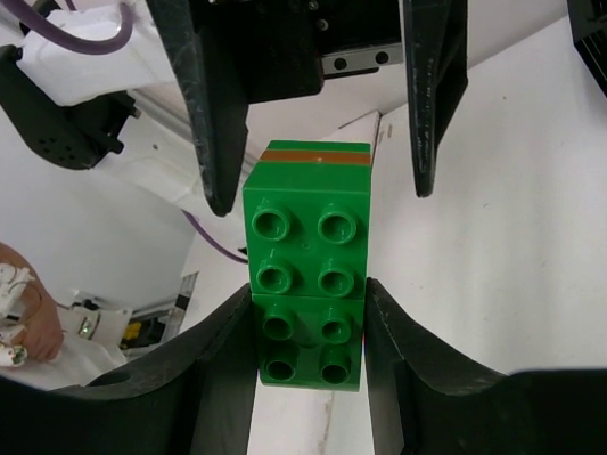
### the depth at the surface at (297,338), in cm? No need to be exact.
13 centimeters

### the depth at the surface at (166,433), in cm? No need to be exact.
6 centimeters

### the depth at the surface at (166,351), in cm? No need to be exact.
9 centimeters

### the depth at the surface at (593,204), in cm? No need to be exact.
39 centimeters

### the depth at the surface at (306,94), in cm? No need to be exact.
22 centimeters

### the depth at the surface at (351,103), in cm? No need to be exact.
76 centimeters

